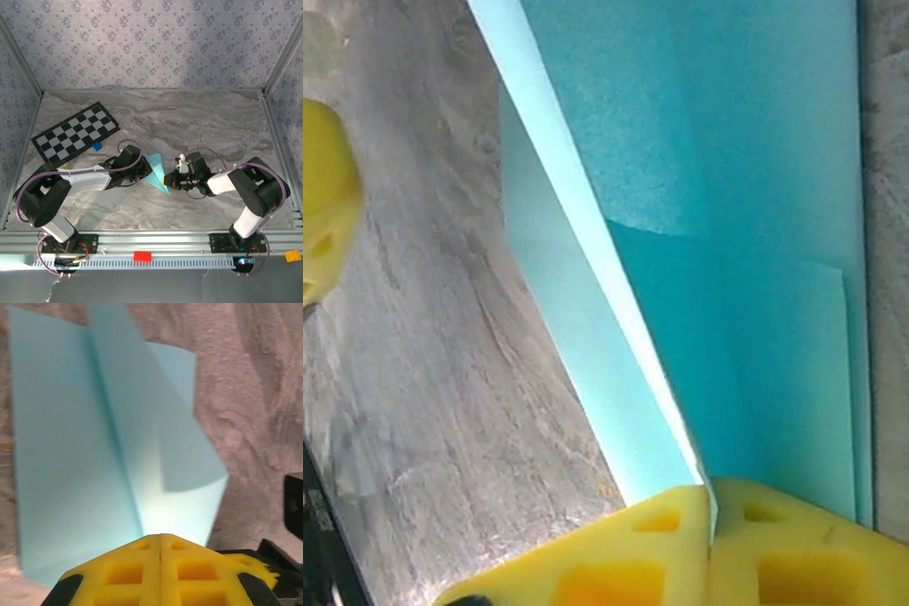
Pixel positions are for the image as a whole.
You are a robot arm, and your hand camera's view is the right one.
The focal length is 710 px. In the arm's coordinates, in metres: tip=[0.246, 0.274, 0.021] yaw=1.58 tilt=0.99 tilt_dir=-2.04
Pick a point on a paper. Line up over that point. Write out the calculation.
Paper: at (719, 86)
Spot straight below the gripper: (755, 503)
Gap right in the picture: about 0.007 m, after correcting for the viewing angle (in raw pixels, the point is left of the landing spot)
Gap up in the picture: about 0.055 m
Picture right, in the arm's axes = (cos(yaw), sin(yaw)) = (cos(1.58), sin(1.58)) = (-0.009, 1.000)
Picture up, in the arm's axes = (-sin(yaw), cos(yaw)) = (-1.000, -0.009)
Move = gap right * picture right + gap up * picture up = 0.007 * (-0.009, 1.000) + 0.055 * (-1.000, -0.009) = (-0.055, 0.007) m
Target = tip + move = (0.246, 0.274) + (-0.055, 0.007) = (0.191, 0.281) m
Distance to move = sqrt((-0.055)^2 + 0.007^2) = 0.055 m
Already lined up (within 0.02 m)? 0.055 >= 0.02, so no
